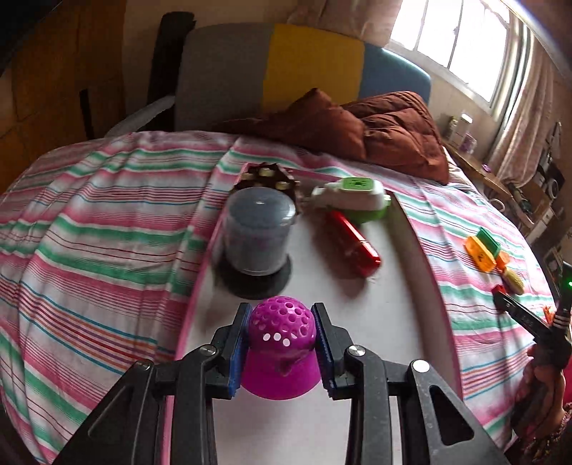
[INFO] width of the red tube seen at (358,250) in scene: 2.3 centimetres
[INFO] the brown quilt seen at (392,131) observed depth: 36.3 centimetres
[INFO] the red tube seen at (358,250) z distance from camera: 17.8 centimetres
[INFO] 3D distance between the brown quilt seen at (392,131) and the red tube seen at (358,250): 34.7 centimetres
